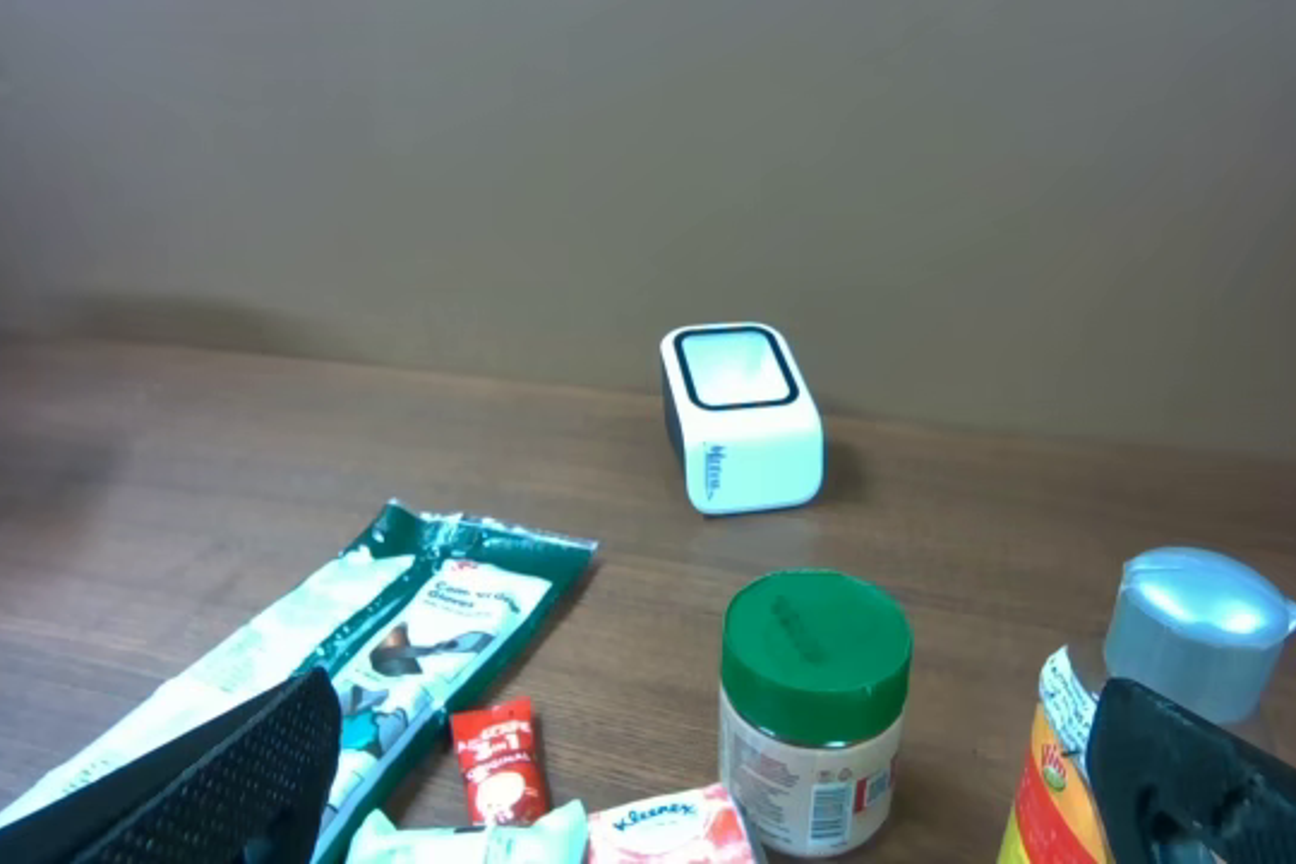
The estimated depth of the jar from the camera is 25 cm.
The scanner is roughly 9 cm across.
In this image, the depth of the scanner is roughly 49 cm.
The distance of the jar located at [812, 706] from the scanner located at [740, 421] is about 26 cm.
